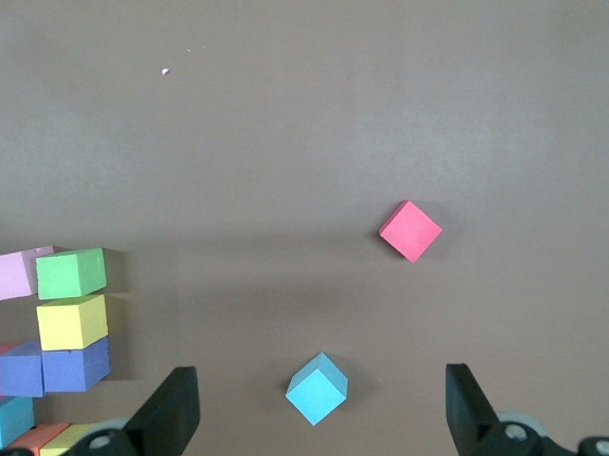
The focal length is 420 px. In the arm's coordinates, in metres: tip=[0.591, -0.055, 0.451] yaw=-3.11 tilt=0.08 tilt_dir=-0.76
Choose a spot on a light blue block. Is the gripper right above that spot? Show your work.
Light blue block: at (318, 386)
Spot straight below the gripper: (357, 238)
Error right in the image: about -0.055 m
Error up in the image: about -0.195 m
Image right, in the arm's axes = (cos(yaw), sin(yaw)) = (cos(-3.11), sin(-3.11)) = (-1.000, -0.032)
Image up, in the arm's axes = (-sin(yaw), cos(yaw)) = (0.032, -1.000)
Move = error right * image right + error up * image up = -0.055 * (-1.000, -0.032) + (-0.195) * (0.032, -1.000) = (0.049, 0.197) m
Target = tip + move = (0.591, -0.055) + (0.049, 0.197) = (0.640, 0.142) m
Distance to move = sqrt(0.049^2 + 0.197^2) = 0.203 m
Lined up (within 0.02 m)? 0.203 >= 0.02, so no
